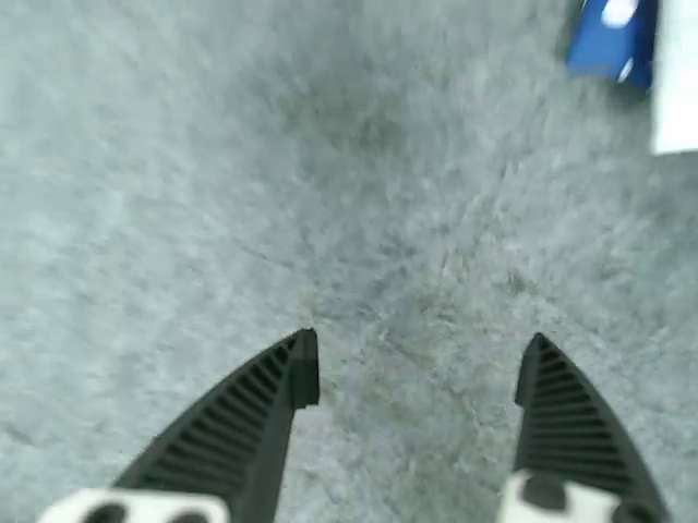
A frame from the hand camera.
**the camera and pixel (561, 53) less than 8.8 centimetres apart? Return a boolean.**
false

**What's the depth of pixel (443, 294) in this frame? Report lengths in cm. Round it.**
approximately 23 centimetres

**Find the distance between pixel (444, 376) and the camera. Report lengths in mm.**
approximately 235 millimetres

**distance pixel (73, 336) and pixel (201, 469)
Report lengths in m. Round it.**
approximately 0.21 metres

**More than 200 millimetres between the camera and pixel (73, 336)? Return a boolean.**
true

